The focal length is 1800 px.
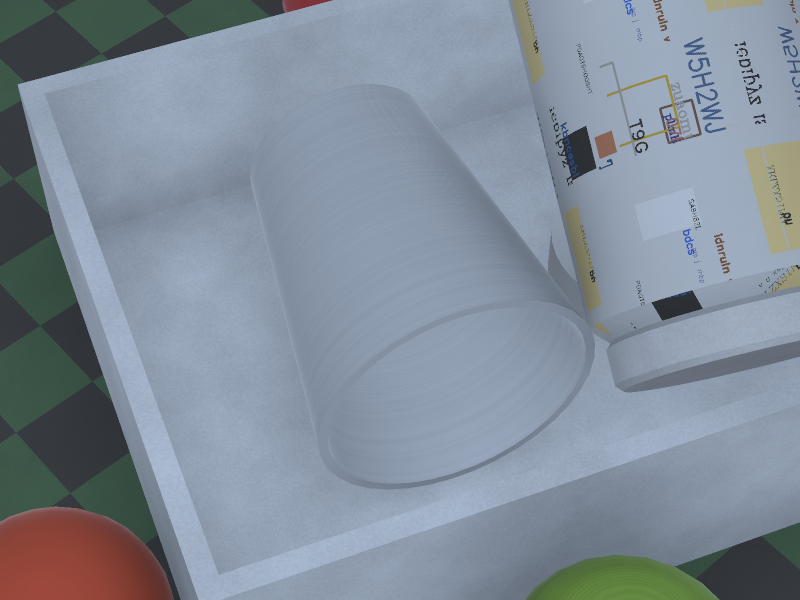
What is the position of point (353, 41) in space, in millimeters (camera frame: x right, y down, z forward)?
(-16, -88, 612)

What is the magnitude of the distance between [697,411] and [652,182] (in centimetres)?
11.5

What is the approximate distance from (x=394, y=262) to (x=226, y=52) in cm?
11.6

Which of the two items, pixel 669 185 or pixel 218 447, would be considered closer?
pixel 669 185

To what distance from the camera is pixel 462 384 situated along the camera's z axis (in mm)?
586

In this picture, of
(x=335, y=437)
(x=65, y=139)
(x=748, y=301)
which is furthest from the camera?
(x=65, y=139)

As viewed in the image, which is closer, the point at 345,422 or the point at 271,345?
the point at 345,422

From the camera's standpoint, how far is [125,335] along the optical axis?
52.0cm

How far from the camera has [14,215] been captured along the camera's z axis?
2.116ft

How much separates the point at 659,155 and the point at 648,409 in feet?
0.384

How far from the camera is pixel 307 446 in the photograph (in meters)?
0.582

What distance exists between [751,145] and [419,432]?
14.8 centimetres

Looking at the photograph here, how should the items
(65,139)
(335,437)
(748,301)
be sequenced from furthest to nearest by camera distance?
(65,139) → (335,437) → (748,301)

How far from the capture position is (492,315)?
1.922 feet

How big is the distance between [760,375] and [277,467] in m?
0.163

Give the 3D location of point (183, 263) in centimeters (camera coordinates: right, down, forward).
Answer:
(-7.5, -1.3, 62.8)

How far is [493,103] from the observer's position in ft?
2.179

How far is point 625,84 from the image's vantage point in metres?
0.507

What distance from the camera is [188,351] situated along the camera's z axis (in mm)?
605

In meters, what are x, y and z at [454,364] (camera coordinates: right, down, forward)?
(0.018, 0.021, 0.589)

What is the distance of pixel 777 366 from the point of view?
60.1cm

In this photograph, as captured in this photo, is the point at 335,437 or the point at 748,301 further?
the point at 335,437

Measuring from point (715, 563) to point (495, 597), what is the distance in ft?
0.251
